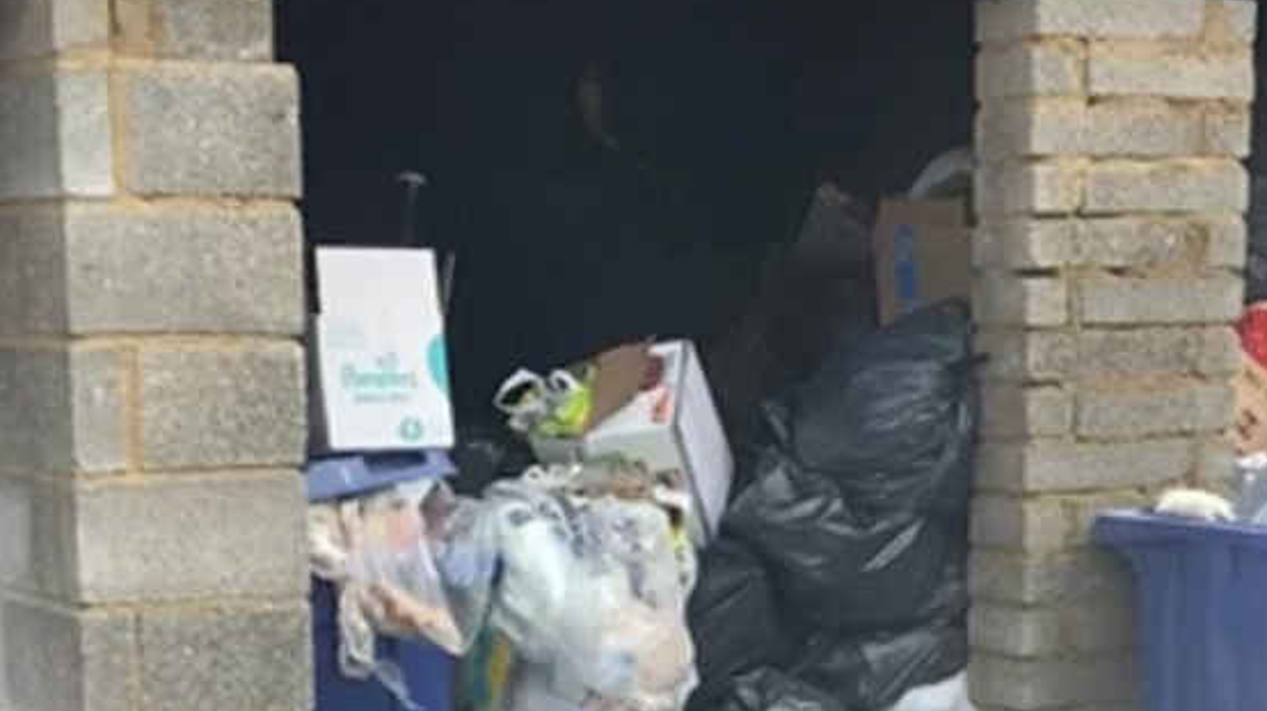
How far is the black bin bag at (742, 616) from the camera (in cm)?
550.4
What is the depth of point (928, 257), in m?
6.031
